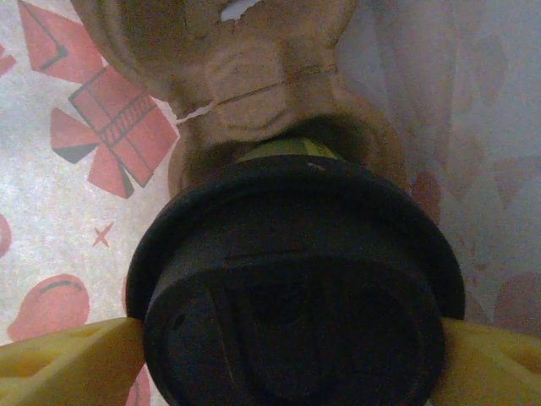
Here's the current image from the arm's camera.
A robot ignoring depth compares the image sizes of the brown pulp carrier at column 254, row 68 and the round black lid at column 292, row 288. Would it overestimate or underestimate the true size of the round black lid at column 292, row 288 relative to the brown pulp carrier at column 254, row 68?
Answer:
overestimate
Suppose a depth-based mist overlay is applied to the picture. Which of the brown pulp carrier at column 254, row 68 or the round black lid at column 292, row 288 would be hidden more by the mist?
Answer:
the brown pulp carrier
